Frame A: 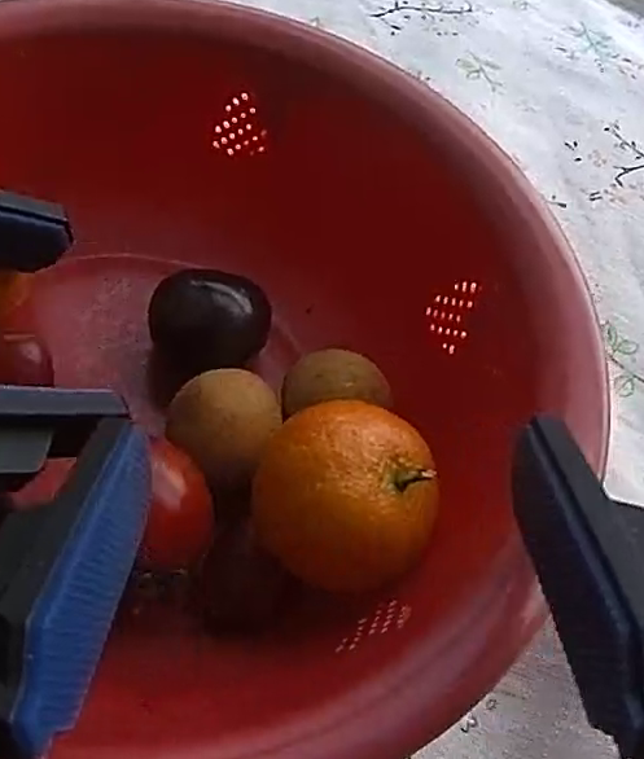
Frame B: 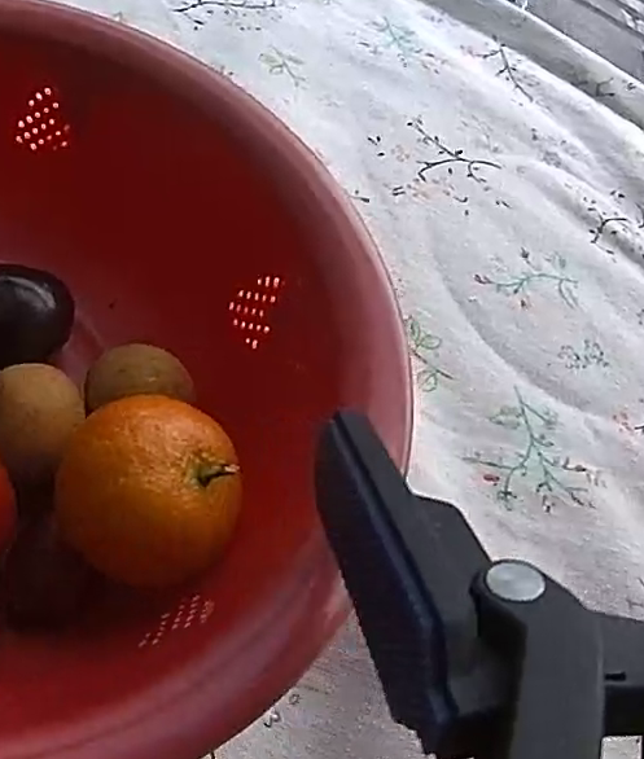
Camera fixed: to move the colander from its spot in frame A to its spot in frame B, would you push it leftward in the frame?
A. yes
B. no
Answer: A.
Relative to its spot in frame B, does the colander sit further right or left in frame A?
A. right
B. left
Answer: A.
